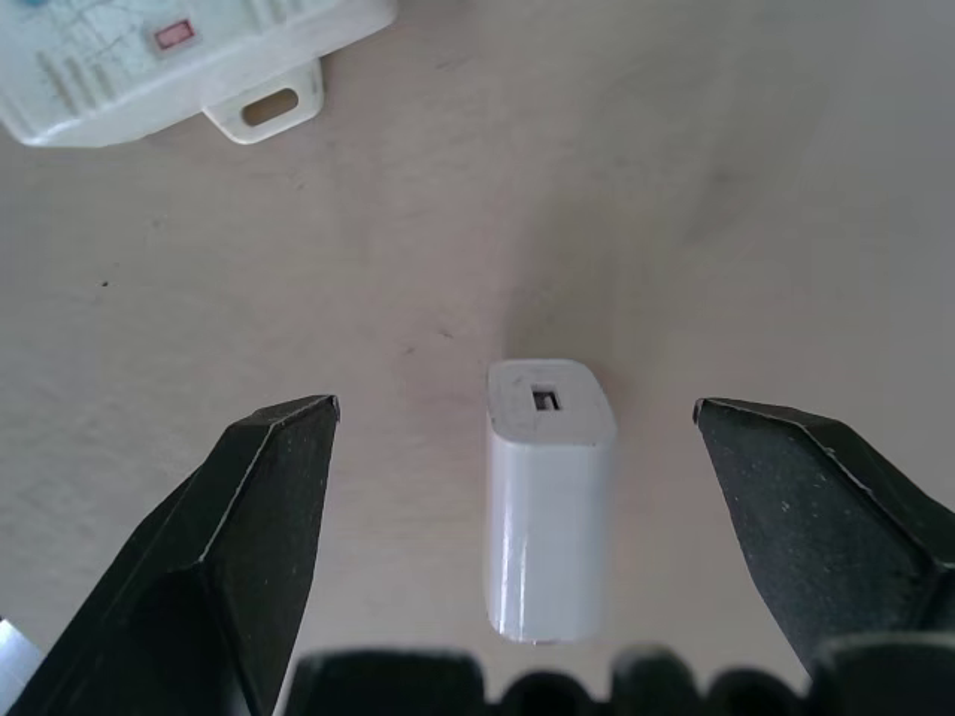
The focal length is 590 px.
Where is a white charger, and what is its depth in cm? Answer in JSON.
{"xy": [551, 491], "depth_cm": 10.4}
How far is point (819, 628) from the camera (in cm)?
7.2
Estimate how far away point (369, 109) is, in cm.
10.5
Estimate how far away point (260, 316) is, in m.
0.121
